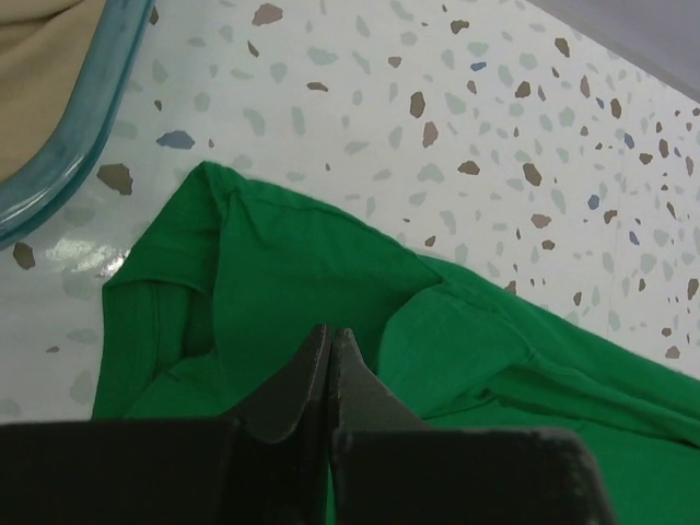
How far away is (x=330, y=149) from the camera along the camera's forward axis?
0.28 metres

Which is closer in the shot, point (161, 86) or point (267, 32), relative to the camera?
point (161, 86)

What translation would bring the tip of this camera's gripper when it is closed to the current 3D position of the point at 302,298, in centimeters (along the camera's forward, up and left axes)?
(10.9, 0.5, 2.5)

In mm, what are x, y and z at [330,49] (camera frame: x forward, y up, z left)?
(283, 145, 18)

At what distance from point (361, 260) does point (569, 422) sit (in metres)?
0.21

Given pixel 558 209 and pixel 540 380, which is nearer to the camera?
pixel 540 380

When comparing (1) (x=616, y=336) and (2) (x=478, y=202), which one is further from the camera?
(1) (x=616, y=336)

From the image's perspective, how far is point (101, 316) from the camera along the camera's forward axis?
219 millimetres

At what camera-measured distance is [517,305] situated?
30.9 centimetres

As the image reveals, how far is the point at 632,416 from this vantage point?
34.7cm

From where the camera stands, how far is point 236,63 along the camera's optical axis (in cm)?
25.8

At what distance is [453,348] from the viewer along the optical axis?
0.28 metres

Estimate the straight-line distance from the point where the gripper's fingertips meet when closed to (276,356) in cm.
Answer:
10.9

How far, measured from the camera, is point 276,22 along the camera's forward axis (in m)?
0.27

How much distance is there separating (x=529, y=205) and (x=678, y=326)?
203 millimetres

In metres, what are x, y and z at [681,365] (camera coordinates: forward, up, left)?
(0.391, -0.093, -0.302)

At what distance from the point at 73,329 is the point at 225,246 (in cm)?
8.6

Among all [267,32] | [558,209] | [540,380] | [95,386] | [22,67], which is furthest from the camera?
[558,209]

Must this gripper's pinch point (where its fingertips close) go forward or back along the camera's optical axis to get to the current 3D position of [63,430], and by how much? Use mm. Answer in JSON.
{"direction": "back", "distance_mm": 115}

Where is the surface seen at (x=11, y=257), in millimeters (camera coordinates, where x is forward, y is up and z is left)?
(207, 4, 170)

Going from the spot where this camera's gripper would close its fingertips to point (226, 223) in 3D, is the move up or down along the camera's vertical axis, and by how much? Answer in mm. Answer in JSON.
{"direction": "up", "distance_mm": 48}

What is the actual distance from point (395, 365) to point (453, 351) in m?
0.04

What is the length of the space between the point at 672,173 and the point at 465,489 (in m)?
0.50

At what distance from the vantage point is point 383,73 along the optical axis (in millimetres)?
297

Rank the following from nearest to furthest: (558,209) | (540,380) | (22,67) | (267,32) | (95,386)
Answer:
(22,67), (95,386), (267,32), (540,380), (558,209)

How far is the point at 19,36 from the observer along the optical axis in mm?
188

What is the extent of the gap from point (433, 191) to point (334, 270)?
0.10m
